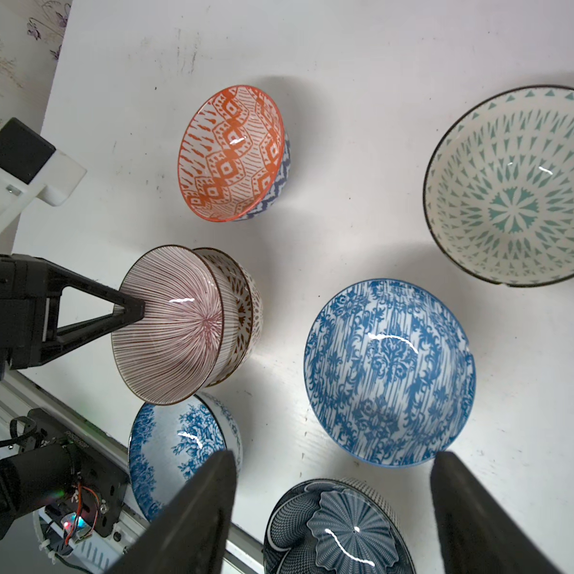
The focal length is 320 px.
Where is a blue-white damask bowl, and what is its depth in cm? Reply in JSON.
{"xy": [389, 359], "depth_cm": 26.4}
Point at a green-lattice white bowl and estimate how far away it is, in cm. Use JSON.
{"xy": [535, 182], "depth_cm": 23.6}
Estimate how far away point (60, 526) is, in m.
0.39
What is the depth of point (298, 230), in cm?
31.7
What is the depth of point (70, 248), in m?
0.45
